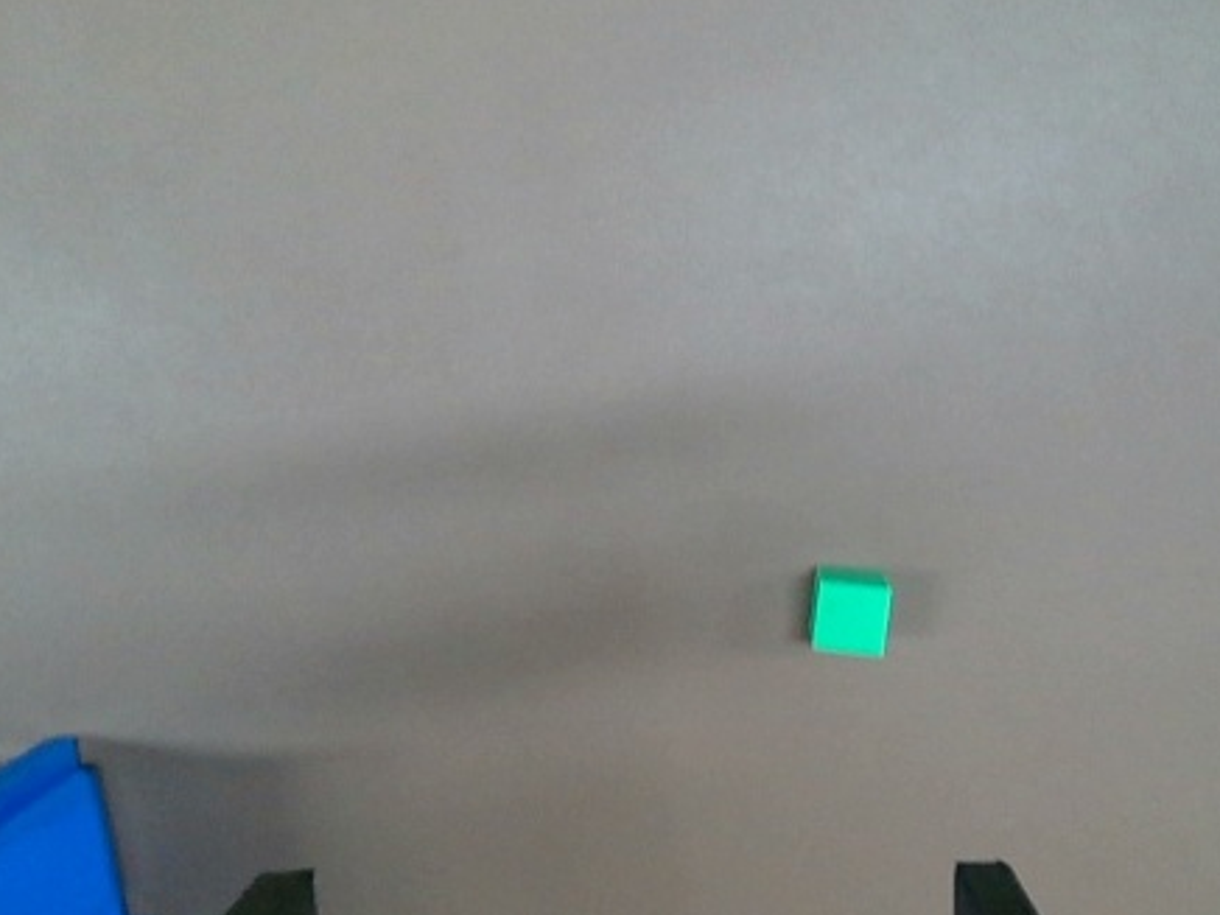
The real width of the bright green cube is roughly 3.9 centimeters.
In camera coordinates, the bright green cube has a depth of 54.2 centimeters.
